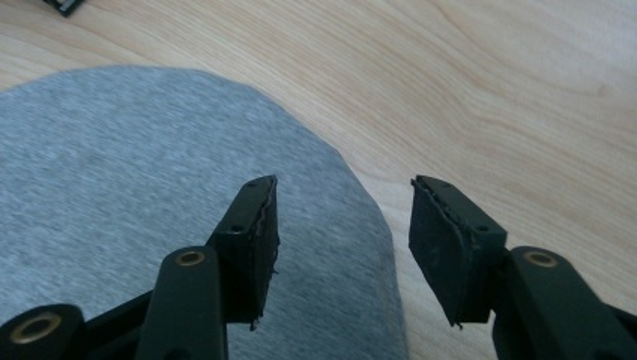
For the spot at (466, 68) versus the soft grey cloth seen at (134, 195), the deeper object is the spot at (466, 68).
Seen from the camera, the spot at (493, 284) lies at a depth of 3 inches.
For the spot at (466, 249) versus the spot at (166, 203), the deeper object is the spot at (166, 203).
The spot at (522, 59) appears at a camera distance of 6 inches.
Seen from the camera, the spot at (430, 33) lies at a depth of 6 inches.
